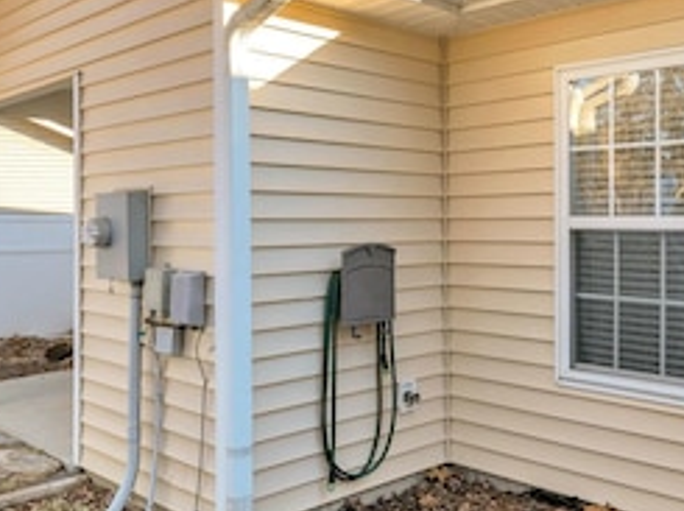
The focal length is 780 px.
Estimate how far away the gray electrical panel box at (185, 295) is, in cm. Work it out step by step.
Endpoints: (187, 270), (187, 328)
Actual span ≈ 29.2 cm
Span in the image = 328 - 270 = 58 px
Depth = focal length · actual span / span in the image = 780 · 29.2 / 58 = 392.7 cm
